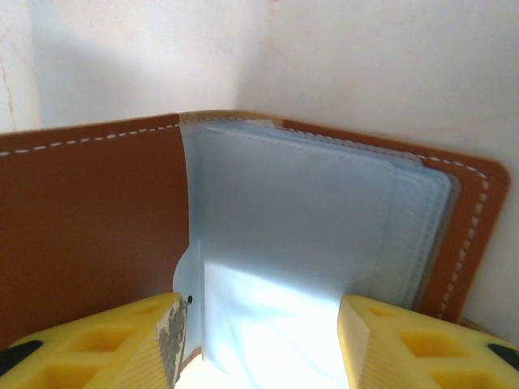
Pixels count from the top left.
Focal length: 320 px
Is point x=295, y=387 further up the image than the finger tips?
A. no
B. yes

A.

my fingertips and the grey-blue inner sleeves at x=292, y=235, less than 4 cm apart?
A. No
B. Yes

B.

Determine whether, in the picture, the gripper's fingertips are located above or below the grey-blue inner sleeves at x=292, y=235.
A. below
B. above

A.

